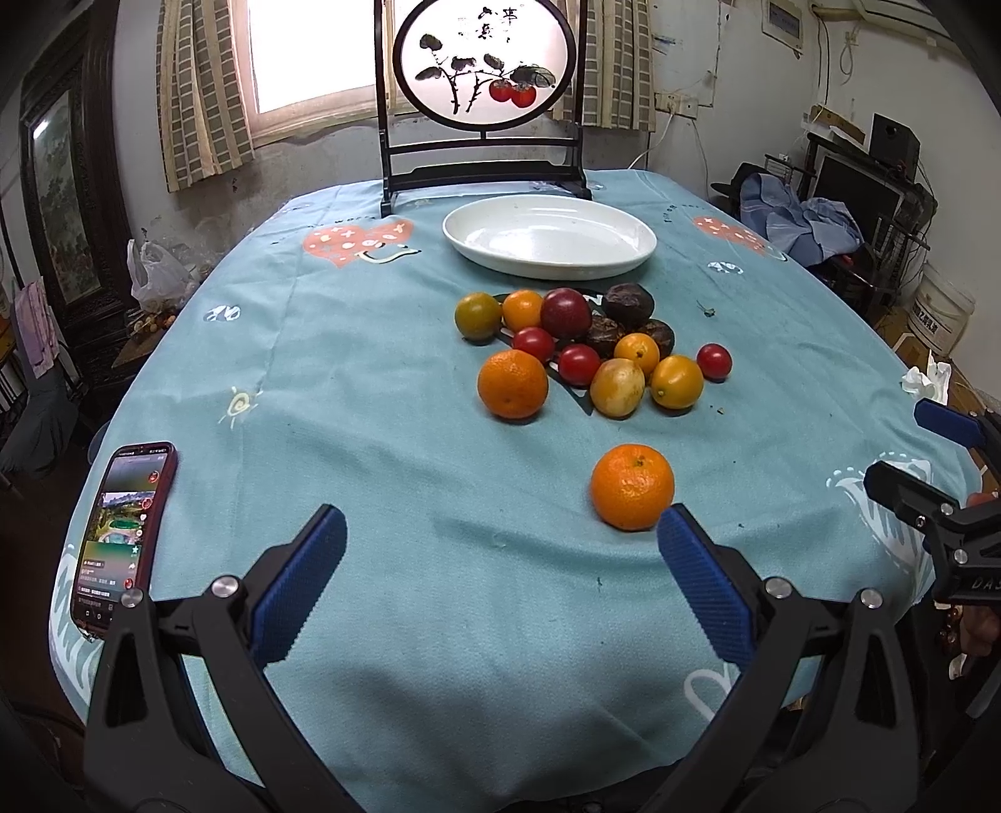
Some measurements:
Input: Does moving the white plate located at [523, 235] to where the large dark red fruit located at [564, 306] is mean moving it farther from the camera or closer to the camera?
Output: closer
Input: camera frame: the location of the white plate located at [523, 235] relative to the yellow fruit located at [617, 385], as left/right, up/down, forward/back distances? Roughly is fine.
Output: left by 4 centimetres, up by 20 centimetres and forward by 22 centimetres
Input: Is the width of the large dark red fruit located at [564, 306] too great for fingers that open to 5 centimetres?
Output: no
